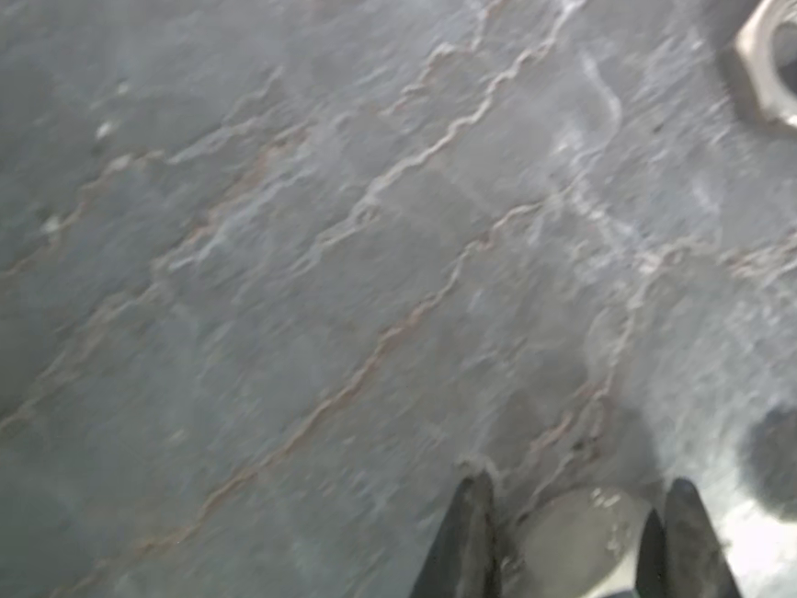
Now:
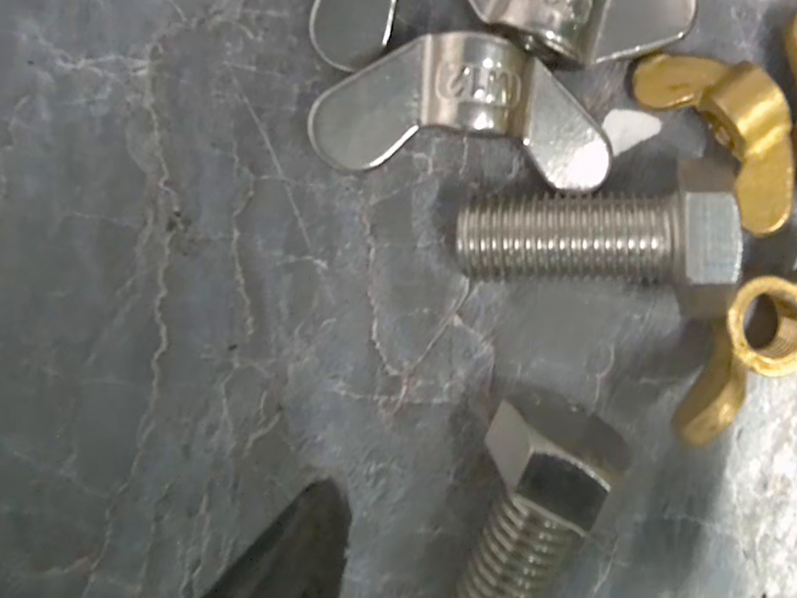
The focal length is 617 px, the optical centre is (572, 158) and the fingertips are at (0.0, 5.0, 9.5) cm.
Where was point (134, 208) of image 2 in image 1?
[557, 400]
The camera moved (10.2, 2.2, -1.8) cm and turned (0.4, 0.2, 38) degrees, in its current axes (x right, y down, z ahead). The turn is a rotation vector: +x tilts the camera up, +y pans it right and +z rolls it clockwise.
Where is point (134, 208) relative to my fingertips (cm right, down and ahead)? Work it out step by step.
In image 1: (557, 400)
Lens distortion: small
Without the rotation = (557, 400) rotated by (-0.4, -0.2, -38) degrees = (709, 363)
Shift in x = 709 - 134 = 575 px
Pixels from centre = 709 - 572 = 137 px
Depth = (focal length * move right - pixels from centre * move ahead) / shift = (617 * 10.2 - 137 * (-1.8)) / 575 = (6293.4 - (-246.6)) / 575 = 6540 / 575 = 11.4 cm
Right of the camera = (x - centre x) * depth / focal length = (134 - 572) * 11.4 / 617 = -8.1 cm
Down from the camera = (y - centre y) * depth / focal length = (208 - 158) * 11.4 / 617 = 0.9 cm
Offset = (right, down, depth) - fingertips = (-8.1, 0.9, 11.4) - (0.0, 5.0, 9.5) = (-8.1, -4.1, 1.9) cm
If I closed now, would that point be between the fingertips? no
